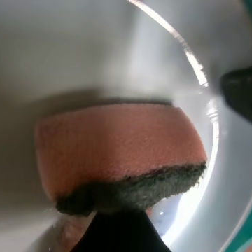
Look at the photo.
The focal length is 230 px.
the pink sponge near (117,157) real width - 3.5 cm
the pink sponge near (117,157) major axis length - 5.6 cm
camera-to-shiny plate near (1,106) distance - 6.7 cm
